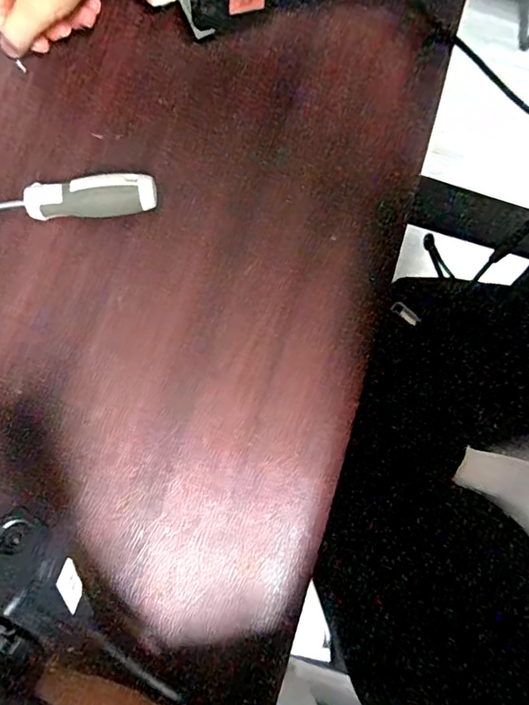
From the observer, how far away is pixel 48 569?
0.876ft

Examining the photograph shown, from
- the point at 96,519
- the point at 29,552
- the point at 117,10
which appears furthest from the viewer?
the point at 117,10

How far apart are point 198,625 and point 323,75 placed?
1.373 ft

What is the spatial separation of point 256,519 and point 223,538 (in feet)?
0.082

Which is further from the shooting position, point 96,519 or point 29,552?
point 96,519

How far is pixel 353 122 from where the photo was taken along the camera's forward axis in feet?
1.384

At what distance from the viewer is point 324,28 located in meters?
0.398

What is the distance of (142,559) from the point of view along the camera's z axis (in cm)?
29.3

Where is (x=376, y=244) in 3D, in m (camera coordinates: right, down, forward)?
(0.085, -0.085, 0.404)

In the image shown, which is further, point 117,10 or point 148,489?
point 117,10

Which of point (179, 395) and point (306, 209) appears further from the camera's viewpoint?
point (306, 209)

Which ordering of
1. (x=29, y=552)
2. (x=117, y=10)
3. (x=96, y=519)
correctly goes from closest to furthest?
(x=29, y=552) < (x=96, y=519) < (x=117, y=10)

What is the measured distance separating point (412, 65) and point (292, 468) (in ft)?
1.107

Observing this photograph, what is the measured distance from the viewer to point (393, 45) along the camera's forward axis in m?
0.412

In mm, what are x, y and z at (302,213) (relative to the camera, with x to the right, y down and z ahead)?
(27, -109, 398)

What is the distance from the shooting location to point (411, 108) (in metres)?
0.429

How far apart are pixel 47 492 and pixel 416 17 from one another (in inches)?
17.57

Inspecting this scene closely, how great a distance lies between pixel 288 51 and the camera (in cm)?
40.0

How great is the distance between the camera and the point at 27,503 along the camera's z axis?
0.285 m

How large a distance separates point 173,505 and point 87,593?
73mm

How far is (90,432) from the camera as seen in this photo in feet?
1.017

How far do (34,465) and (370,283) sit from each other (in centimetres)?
28.4

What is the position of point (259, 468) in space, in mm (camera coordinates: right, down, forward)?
(-5, 78, 320)
